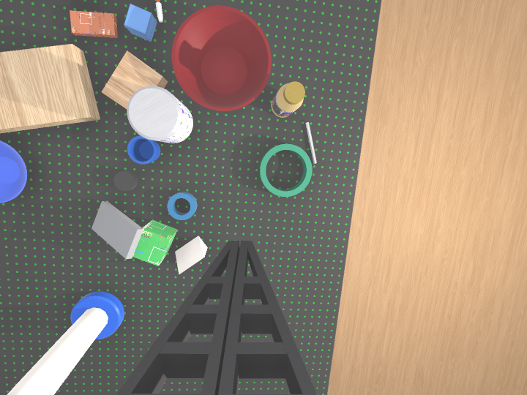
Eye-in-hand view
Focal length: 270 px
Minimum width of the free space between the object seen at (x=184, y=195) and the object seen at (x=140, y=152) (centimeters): 6.8
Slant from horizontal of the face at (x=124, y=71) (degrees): 0
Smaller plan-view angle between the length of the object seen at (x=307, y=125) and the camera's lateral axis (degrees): 77
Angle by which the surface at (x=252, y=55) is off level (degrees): 58
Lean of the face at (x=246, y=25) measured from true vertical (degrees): 28
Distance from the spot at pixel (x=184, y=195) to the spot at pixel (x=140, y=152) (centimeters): 10.9
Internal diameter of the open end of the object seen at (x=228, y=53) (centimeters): 14.4
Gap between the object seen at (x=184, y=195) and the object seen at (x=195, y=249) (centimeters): 4.1
